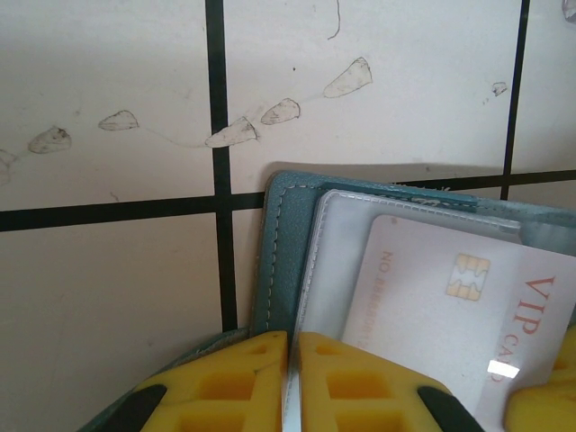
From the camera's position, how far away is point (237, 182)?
8.5 cm

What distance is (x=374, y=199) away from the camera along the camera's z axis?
0.092 meters

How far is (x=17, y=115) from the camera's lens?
0.214 feet

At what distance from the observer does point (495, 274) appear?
9.1 centimetres

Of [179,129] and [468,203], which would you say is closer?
[179,129]

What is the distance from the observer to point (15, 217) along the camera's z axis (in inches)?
2.68

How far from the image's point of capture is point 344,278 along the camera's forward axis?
0.306 ft

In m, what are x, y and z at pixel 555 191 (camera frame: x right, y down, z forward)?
(0.104, -0.010, 0.136)

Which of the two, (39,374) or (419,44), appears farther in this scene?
(419,44)

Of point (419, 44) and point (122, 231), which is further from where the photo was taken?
point (419, 44)

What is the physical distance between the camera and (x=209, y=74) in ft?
0.254

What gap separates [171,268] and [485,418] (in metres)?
0.093

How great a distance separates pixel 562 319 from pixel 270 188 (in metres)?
0.081

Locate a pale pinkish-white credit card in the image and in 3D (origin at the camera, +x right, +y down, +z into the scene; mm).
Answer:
(432, 297), at (39, 21, 94)

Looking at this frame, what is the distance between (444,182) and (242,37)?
7.4 centimetres

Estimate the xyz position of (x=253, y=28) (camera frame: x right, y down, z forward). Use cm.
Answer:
(-0.7, -4.3, 8.0)

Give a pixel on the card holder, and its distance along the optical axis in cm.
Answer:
(281, 225), 8.8 cm

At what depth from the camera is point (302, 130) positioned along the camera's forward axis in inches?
3.50

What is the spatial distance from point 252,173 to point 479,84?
7.9 centimetres
